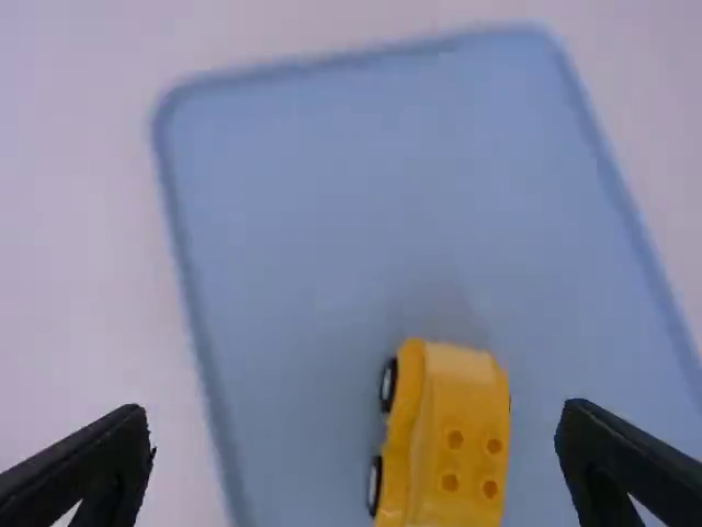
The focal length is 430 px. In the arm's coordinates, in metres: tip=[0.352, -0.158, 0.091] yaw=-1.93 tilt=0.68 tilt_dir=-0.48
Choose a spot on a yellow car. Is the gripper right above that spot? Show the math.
Yellow car: at (440, 469)
Going straight down, the gripper lands at: (332, 391)
Gap right in the picture: about 0.037 m
Gap up in the picture: about -0.025 m
Picture right, in the arm's axes = (cos(yaw), sin(yaw)) = (cos(-1.93), sin(-1.93)) = (-0.352, -0.936)
Picture up, in the arm's axes = (-sin(yaw), cos(yaw)) = (0.936, -0.352)
Move = gap right * picture right + gap up * picture up = 0.037 * (-0.352, -0.936) + (-0.025) * (0.936, -0.352) = (-0.036, -0.026) m
Target = tip + move = (0.352, -0.158) + (-0.036, -0.026) = (0.316, -0.184) m
Distance to move = sqrt((-0.036)^2 + (-0.026)^2) = 0.044 m
Lined up (within 0.02 m)? 0.044 >= 0.02, so no
